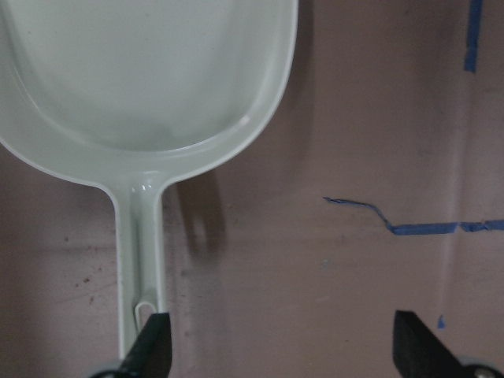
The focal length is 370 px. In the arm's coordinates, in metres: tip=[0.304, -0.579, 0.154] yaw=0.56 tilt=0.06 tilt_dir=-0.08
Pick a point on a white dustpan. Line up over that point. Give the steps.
White dustpan: at (130, 96)
Where the gripper would land: (258, 228)
Offset right in the picture: about -0.101 m
Offset up in the picture: about 0.113 m
Picture right, in the arm's axes = (cos(yaw), sin(yaw)) = (cos(0.56), sin(0.56)) = (0.847, 0.531)
Picture up, in the arm's axes = (-sin(yaw), cos(yaw)) = (-0.531, 0.847)
Move = offset right * picture right + offset up * picture up = -0.101 * (0.847, 0.531) + 0.113 * (-0.531, 0.847) = (-0.146, 0.042) m
New position = tip + move = (0.304, -0.579) + (-0.146, 0.042) = (0.158, -0.537) m
Length of the move = sqrt((-0.146)^2 + 0.042^2) = 0.152 m
Lined up before the move (within 0.02 m)? 0.152 >= 0.02, so no
